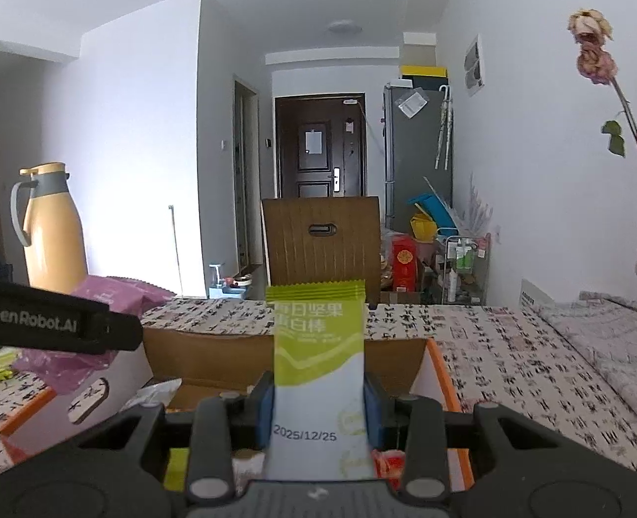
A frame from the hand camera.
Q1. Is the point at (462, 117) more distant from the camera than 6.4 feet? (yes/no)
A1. Yes.

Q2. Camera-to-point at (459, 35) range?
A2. ~7.2 feet.

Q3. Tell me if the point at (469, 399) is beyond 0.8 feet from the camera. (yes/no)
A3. Yes.

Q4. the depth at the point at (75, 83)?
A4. ~8.6 feet.

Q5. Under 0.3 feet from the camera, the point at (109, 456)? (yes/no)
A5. Yes.

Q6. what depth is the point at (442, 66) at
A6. ~9.7 feet.

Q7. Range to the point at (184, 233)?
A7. ~9.2 feet.

